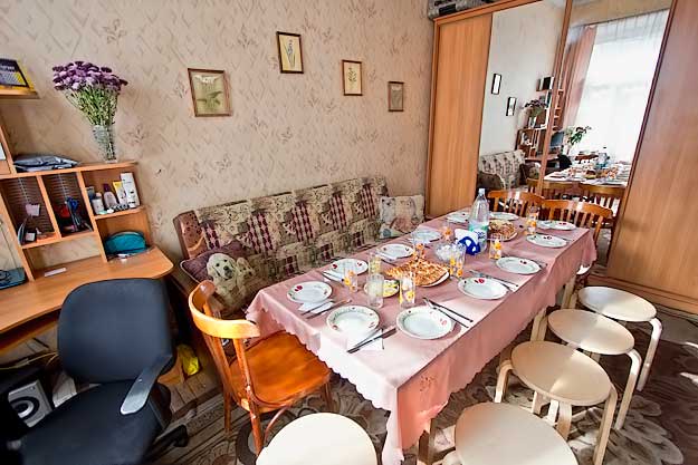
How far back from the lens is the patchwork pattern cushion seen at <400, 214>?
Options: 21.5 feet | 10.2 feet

10.2 feet

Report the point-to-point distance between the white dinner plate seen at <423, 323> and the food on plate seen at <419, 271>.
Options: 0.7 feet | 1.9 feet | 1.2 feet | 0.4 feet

1.2 feet

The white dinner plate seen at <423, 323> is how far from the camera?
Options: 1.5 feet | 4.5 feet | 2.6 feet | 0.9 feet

4.5 feet

